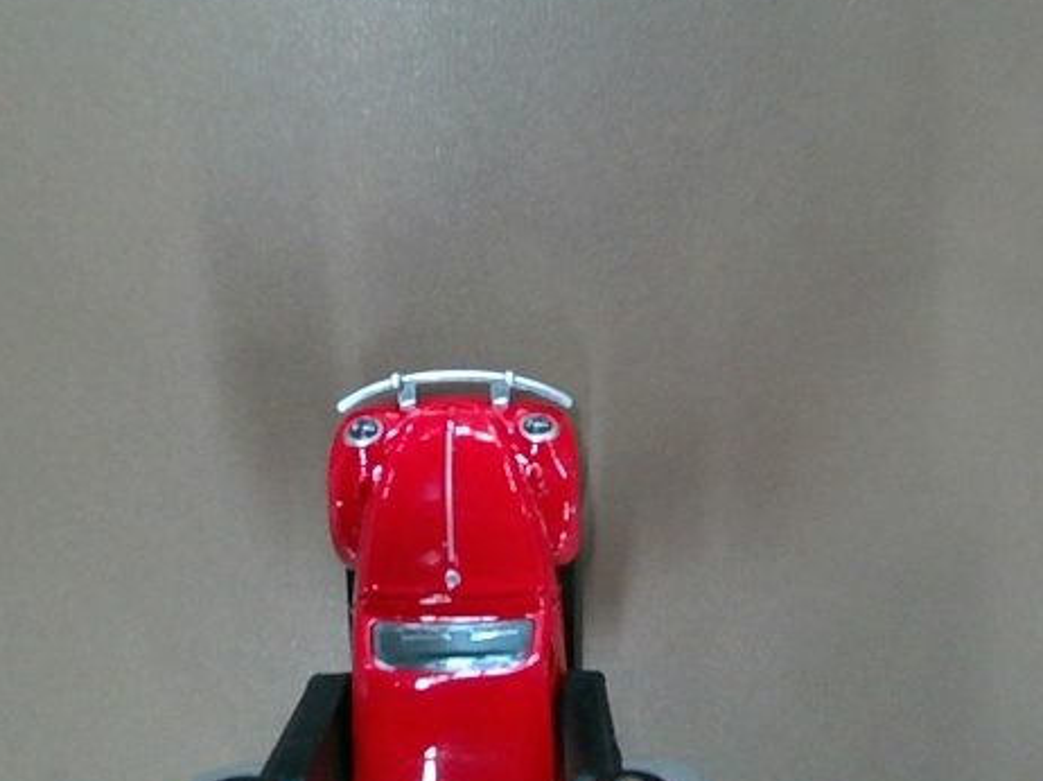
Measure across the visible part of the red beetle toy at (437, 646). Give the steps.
Physical span ~ 3.6 cm
Edges: (353, 646), (567, 646)
Span in pixels = 567 - 353 = 214 px
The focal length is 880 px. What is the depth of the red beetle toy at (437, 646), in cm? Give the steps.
Depth = focal length * physical span / span in pixels = 880 * 3.6 / 214 = 14.8 cm
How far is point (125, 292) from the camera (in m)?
0.169
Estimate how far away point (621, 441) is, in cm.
17.1
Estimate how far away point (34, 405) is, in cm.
17.3
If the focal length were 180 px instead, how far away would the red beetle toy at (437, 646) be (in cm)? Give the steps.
Depth = focal length * physical span / span in pixels = 180 * 3.6 / 214 = 3.0 cm
